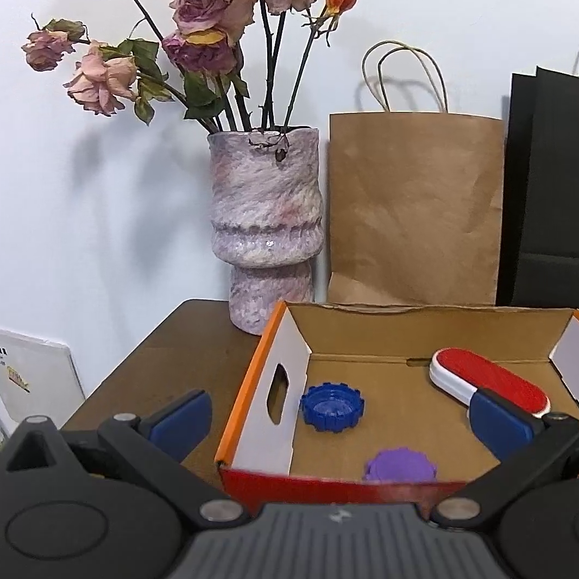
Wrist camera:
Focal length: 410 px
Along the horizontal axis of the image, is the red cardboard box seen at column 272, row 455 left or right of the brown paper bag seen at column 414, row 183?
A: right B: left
B: left
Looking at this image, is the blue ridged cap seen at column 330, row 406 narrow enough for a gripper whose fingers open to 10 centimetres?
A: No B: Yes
B: Yes
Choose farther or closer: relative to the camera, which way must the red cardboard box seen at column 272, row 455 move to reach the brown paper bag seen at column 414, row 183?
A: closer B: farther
B: farther
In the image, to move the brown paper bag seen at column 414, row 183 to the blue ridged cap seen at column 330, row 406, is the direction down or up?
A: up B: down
B: down
